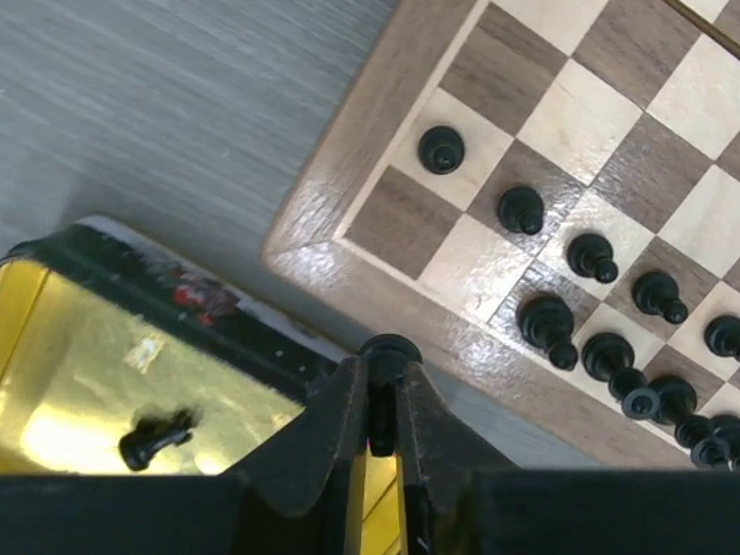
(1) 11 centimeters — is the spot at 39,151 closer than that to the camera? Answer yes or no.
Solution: No.
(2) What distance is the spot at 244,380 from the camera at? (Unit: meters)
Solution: Looks like 0.264 meters.
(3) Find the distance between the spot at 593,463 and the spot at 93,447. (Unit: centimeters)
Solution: I'd say 22.3 centimeters.
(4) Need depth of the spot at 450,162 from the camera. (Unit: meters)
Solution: The depth is 0.203 meters.
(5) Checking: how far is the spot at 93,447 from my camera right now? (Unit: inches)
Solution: I'd estimate 10.9 inches.
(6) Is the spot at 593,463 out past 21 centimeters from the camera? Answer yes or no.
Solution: Yes.
